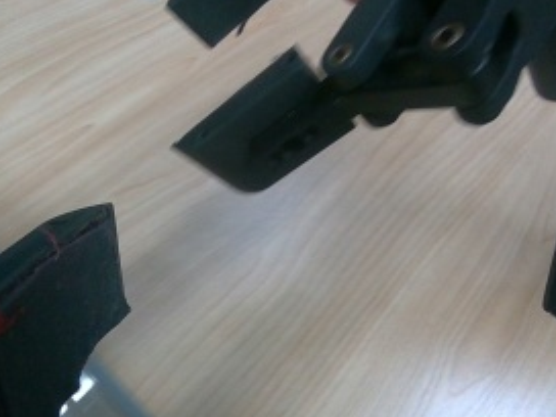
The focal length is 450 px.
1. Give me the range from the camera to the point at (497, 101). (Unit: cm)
8.9 centimetres
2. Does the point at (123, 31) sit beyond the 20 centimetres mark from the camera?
yes
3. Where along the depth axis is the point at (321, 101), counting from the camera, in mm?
100 millimetres
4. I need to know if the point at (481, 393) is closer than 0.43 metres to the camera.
yes
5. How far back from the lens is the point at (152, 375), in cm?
22.8 centimetres
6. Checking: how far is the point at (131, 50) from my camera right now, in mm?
354 millimetres
